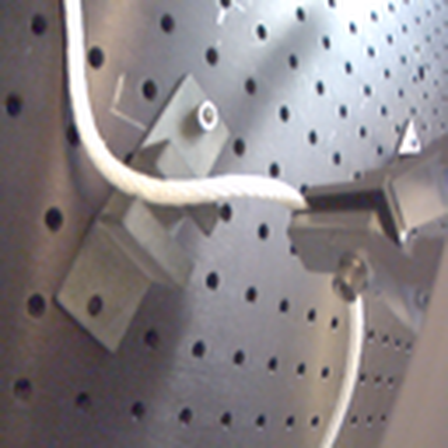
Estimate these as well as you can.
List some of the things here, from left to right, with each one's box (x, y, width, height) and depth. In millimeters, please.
- gray metal bracket: [56, 77, 172, 273], 125 mm
- silver bolt: [196, 102, 24, 31], 157 mm

